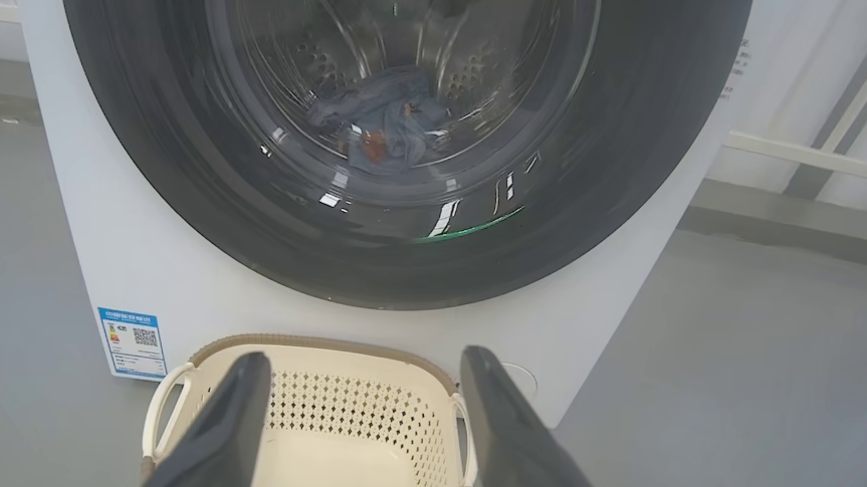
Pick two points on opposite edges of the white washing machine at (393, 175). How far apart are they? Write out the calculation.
True size ~ 57.7 cm
Edges: (57, 175), (702, 175)
Size in the image = 702 - 57 = 645 px
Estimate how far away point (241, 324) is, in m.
0.54
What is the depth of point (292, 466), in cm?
56.7
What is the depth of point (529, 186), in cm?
41.6
